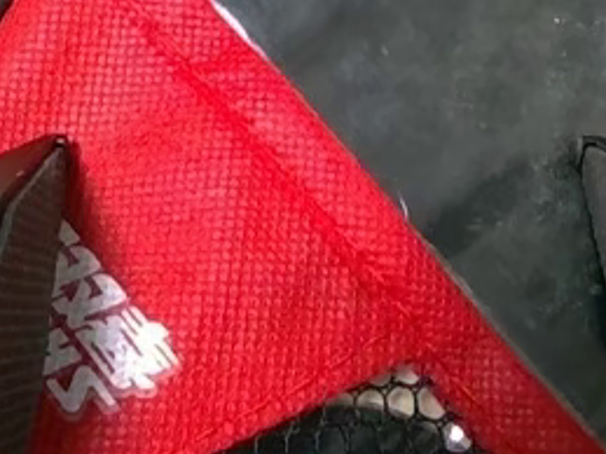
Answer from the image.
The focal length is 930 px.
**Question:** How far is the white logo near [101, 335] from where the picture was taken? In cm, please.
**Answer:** roughly 12.3 centimeters

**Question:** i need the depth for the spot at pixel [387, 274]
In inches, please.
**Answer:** roughly 4.8 inches

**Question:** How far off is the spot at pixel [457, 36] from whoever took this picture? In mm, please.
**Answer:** roughly 132 millimeters

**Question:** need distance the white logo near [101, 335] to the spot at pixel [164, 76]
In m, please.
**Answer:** roughly 0.036 meters

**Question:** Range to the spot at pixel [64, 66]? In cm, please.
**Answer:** roughly 12.7 centimeters

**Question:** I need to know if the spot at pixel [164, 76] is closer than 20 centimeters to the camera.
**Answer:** yes

